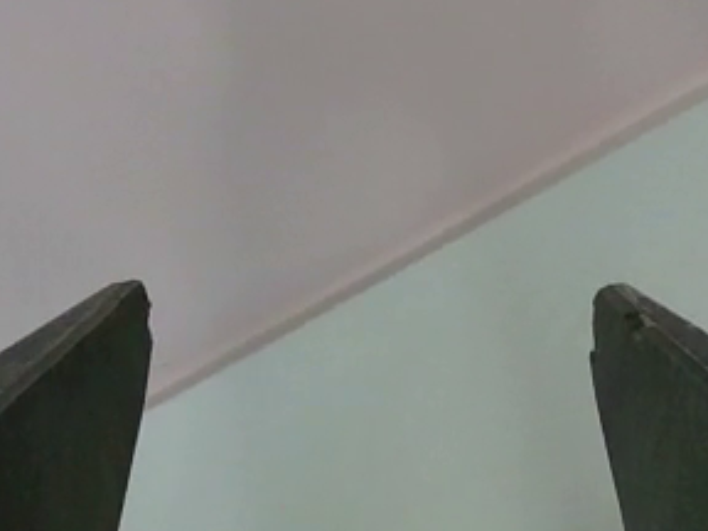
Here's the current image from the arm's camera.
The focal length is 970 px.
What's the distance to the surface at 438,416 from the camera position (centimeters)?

Looks like 76.9 centimeters.

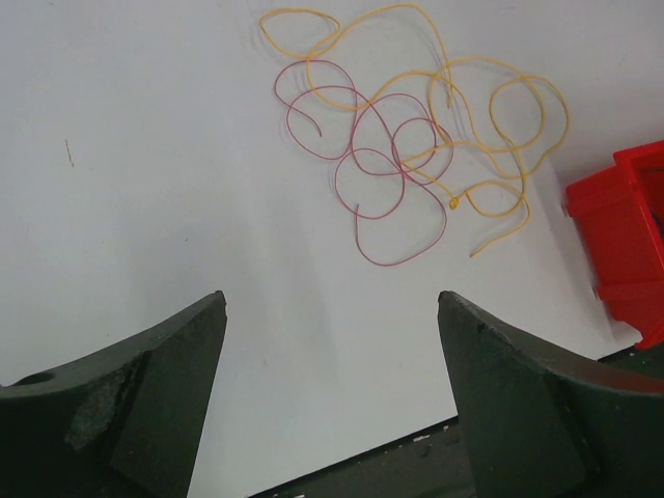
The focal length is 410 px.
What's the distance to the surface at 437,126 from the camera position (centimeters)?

Looks like 41.0 centimeters.

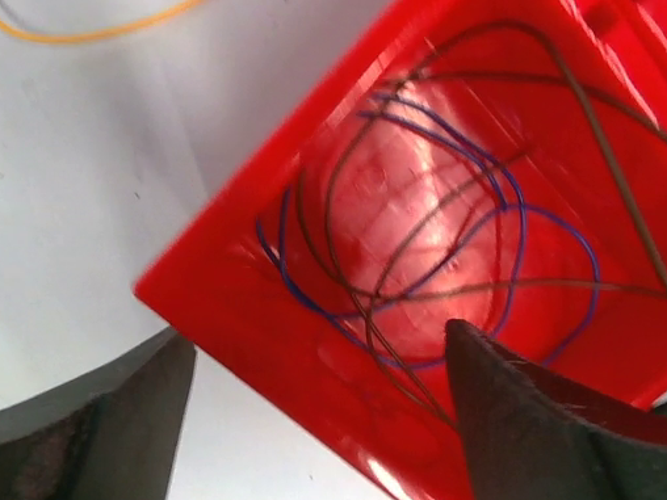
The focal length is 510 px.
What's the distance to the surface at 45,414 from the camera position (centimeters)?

Looks like 8.1 centimeters.

